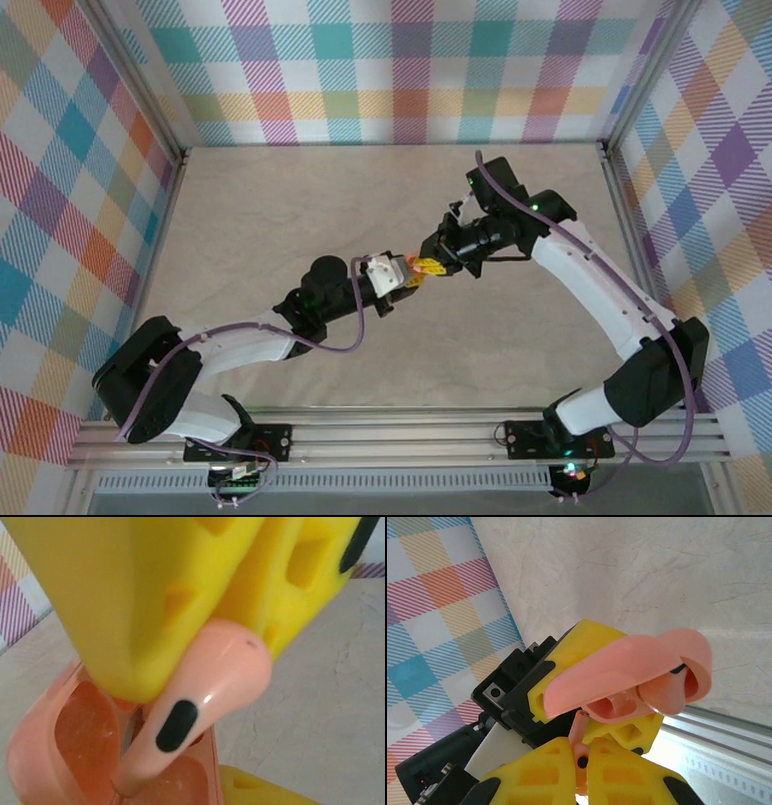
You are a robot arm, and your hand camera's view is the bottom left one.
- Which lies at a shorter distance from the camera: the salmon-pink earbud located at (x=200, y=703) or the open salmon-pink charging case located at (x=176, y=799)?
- The salmon-pink earbud
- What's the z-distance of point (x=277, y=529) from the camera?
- ~4.8 centimetres
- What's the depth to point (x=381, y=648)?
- ~41.4 centimetres
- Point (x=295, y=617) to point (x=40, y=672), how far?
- ~52.8 centimetres
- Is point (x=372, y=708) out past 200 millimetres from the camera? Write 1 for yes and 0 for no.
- 1
